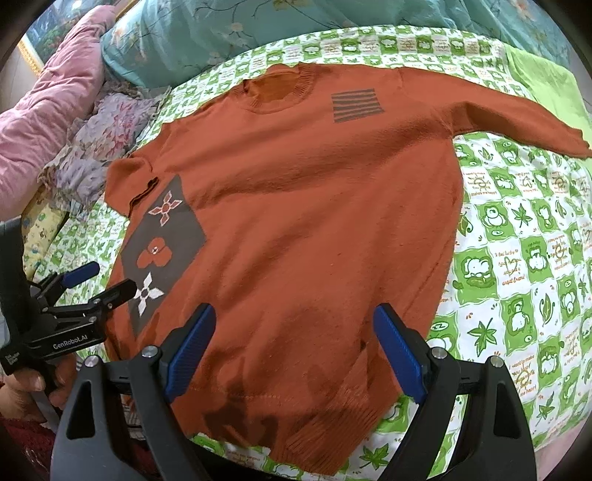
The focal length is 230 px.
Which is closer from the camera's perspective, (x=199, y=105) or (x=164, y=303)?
(x=164, y=303)

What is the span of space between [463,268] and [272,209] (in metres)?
0.195

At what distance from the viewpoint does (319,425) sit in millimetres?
119

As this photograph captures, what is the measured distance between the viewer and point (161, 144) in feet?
1.242

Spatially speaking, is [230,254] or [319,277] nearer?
[319,277]

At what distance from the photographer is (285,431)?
13.3 cm

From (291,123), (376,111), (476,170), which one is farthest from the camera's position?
(291,123)

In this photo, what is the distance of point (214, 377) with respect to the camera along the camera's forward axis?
17.1 cm

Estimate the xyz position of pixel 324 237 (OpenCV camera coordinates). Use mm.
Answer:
(29, -7, 212)

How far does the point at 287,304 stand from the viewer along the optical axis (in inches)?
7.18

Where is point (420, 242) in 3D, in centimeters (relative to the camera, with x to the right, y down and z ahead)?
(10.6, -0.2, 17.0)

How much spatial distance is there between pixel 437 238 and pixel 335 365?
0.130 metres

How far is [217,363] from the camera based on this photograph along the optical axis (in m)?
0.176

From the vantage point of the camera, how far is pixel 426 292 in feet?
0.469

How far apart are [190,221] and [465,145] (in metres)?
0.361

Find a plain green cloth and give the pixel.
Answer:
(547,85)

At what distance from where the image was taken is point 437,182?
187 mm

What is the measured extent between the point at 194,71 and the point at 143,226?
45.9cm
